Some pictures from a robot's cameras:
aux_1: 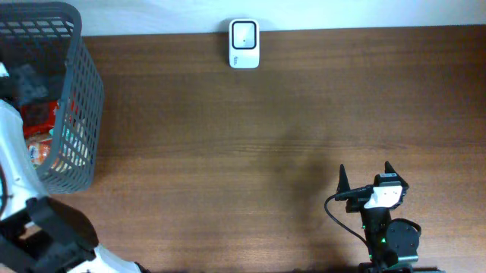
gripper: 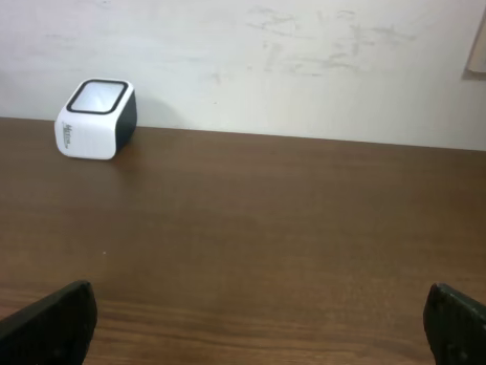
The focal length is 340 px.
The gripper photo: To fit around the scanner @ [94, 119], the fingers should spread 0.125 m.
